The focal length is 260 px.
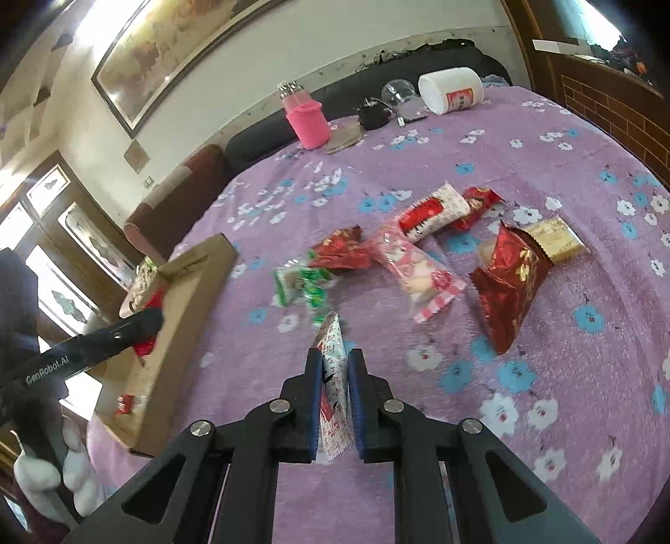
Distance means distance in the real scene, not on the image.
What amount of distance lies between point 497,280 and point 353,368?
0.087 m

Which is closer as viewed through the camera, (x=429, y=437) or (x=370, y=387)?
(x=429, y=437)

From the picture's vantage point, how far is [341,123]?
540 millimetres

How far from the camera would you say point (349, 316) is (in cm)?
19.4

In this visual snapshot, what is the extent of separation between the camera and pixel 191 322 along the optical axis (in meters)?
0.265

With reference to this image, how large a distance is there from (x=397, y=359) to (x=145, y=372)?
1.132 ft

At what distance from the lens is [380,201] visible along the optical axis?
0.256 metres

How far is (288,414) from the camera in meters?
0.074

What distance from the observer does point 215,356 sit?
23.8cm

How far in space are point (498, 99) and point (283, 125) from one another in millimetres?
1347

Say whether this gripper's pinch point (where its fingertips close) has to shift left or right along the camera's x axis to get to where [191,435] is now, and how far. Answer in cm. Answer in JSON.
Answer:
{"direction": "left", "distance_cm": 4.4}

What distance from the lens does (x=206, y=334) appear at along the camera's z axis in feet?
0.882

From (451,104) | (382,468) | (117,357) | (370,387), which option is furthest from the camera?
(451,104)

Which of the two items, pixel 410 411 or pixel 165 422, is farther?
pixel 165 422

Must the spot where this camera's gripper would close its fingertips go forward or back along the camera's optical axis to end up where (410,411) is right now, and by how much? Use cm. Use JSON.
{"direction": "back", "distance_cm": 5.5}

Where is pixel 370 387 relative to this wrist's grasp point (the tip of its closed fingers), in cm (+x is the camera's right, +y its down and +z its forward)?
(1.3, 0.0, -3.9)

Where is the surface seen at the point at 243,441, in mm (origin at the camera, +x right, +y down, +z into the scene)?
(-25, 43, 60)

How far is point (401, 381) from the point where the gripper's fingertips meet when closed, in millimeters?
47

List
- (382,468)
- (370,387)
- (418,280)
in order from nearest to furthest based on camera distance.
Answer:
(370,387) < (382,468) < (418,280)

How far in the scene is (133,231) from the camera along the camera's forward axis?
110.3 centimetres

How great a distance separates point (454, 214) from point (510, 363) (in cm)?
11.8

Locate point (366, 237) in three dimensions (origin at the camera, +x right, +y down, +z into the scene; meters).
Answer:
(0.033, -0.048, 0.242)

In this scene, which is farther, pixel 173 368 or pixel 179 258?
pixel 179 258

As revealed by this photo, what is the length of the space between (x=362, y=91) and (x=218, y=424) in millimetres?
1552

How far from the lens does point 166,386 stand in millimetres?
215

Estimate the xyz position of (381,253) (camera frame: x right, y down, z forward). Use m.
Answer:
(0.038, -0.027, 0.191)

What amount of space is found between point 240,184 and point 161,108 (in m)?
1.852
